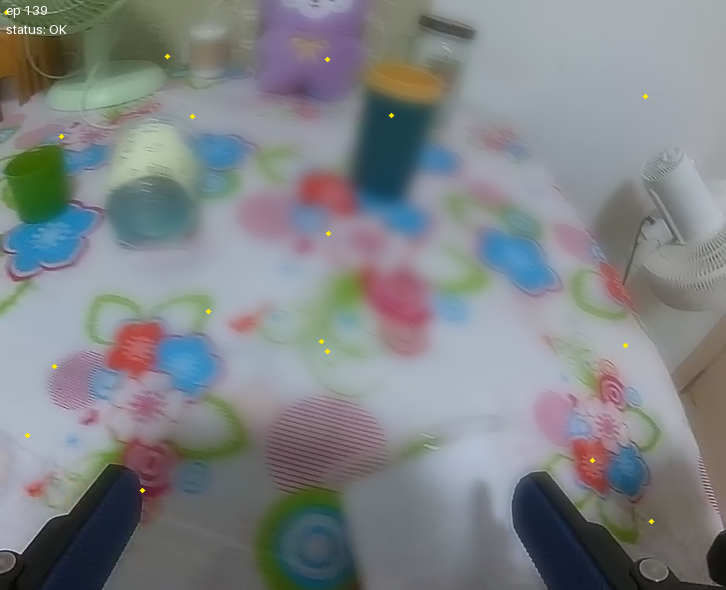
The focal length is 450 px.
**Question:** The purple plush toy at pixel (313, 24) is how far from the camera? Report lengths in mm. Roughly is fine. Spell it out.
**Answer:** four hundred eighty millimetres

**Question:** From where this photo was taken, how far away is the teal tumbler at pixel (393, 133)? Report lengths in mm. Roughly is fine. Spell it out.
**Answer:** three hundred thirty-four millimetres

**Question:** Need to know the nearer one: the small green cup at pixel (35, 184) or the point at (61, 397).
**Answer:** the point at (61, 397)

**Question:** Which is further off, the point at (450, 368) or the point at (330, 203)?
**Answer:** the point at (330, 203)

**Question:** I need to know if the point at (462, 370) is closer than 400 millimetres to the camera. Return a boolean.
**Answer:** true

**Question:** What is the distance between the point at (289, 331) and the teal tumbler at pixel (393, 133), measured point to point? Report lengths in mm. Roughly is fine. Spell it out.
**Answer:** one hundred eighty-one millimetres

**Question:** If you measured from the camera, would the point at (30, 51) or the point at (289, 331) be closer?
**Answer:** the point at (289, 331)

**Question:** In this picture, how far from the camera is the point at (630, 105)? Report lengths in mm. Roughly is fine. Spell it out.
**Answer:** six hundred fifty-five millimetres

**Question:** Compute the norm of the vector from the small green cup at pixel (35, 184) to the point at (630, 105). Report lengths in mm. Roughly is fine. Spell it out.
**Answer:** eight hundred seventy-five millimetres

